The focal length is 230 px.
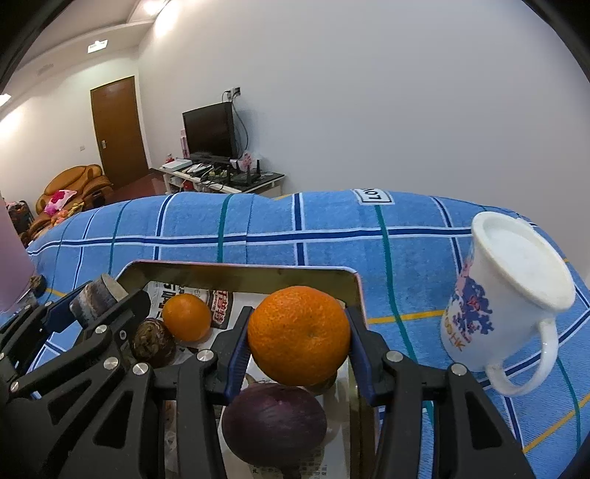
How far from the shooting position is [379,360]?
0.234ft

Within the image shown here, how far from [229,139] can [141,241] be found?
1.499m

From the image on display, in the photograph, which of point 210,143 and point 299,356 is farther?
point 210,143

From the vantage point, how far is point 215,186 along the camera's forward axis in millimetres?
1358

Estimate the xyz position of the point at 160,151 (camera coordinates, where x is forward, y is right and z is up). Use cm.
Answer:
(281.2, -213.7, 160.3)

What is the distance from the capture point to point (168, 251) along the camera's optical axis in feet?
0.687

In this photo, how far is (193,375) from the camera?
0.061 meters

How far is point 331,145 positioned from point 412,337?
3.858 feet

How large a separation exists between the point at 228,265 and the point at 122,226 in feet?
0.599

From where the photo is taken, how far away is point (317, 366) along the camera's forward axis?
82 mm

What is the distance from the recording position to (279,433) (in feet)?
0.239

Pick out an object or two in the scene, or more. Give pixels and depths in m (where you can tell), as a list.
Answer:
- white mug (506, 287)
- wrinkled brown fruit (151, 343): 0.131 m
- dark purple fruit (274, 420): 0.077 m
- large orange (298, 328): 0.086 m
- blue checked cloth (331, 235): 0.200 m

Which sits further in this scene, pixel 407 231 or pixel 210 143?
pixel 210 143

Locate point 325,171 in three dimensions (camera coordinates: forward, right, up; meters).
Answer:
(1.244, 0.159, 0.481)

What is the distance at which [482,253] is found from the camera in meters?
0.099

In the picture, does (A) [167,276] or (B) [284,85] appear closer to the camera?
(A) [167,276]

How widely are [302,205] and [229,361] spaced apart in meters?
0.168

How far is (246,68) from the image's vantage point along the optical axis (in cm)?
115.8
